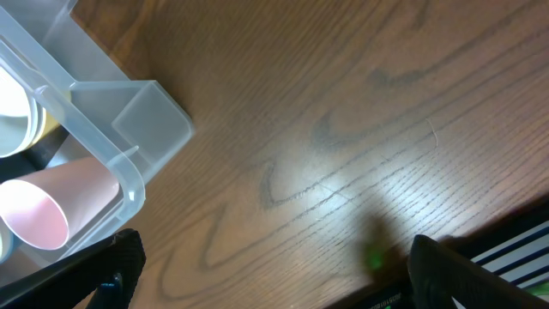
Input: Can you see if the cup at <54, 198> is left of the fingertips? True or false?
Output: True
Input: How far past the fingertips, in the pointing direction, is the container at <118, 114>, in cm?
Output: 21.7 cm.
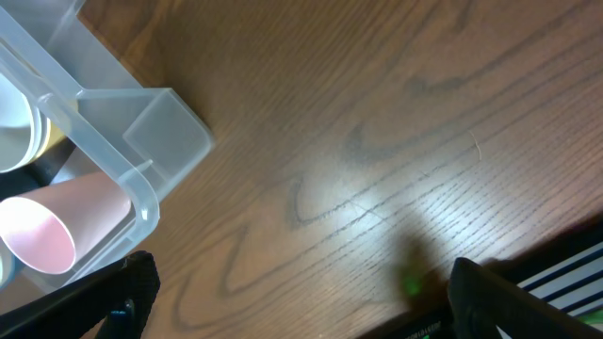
Input: Can you see if the container at <135, 128> is left of the fingertips? True or false?
Output: True
Input: How far past the fingertips, in the pointing direction, is the container at <135, 128>, in cm?
Output: 21.7 cm.
